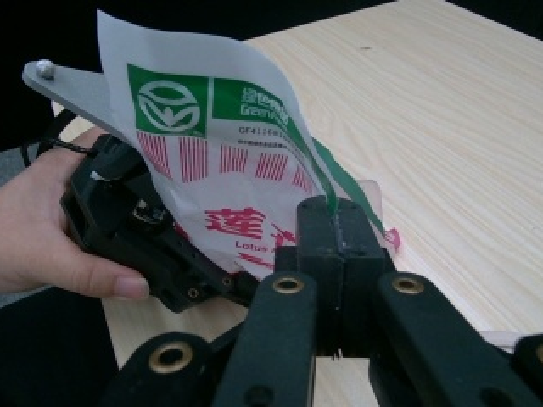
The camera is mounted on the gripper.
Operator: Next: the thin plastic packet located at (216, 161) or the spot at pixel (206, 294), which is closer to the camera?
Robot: thin plastic packet located at (216, 161)
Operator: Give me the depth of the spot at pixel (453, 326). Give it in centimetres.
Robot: 5.9
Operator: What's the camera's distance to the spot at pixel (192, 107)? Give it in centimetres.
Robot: 12.3
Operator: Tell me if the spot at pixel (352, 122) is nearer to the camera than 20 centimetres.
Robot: no
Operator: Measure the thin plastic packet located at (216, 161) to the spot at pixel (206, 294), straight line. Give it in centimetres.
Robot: 11.2
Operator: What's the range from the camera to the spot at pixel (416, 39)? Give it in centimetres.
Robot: 49.5
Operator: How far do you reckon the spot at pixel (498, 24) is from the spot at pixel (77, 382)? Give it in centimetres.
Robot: 67.2
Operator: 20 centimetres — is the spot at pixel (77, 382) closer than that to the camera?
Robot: no
